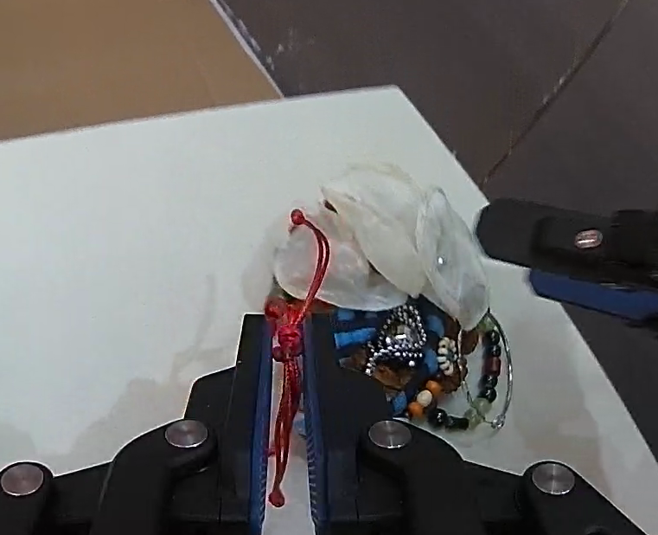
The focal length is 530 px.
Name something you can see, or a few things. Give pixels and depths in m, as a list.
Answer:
- white tabletop [72, 248]: 0.185 m

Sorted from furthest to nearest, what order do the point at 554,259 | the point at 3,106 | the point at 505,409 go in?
1. the point at 3,106
2. the point at 505,409
3. the point at 554,259

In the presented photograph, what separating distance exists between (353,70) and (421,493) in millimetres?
829

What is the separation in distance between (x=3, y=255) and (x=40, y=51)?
829 mm

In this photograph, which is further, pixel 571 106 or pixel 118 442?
pixel 571 106

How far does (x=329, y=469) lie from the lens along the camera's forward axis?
3.28 inches

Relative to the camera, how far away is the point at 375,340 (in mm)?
188

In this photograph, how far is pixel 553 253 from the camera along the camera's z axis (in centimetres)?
13.7

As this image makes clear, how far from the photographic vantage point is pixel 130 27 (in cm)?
91.8

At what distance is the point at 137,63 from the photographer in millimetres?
872

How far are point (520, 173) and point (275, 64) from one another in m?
0.554

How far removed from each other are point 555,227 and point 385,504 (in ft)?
0.305

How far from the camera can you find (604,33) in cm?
50.0

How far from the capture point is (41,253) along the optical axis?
17.8 cm

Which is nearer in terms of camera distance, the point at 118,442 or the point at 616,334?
the point at 118,442

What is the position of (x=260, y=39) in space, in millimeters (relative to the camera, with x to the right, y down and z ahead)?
(-133, -452, 985)

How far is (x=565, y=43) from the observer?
1.774 ft

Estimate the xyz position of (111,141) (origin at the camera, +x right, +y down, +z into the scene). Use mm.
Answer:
(-96, -54, 217)
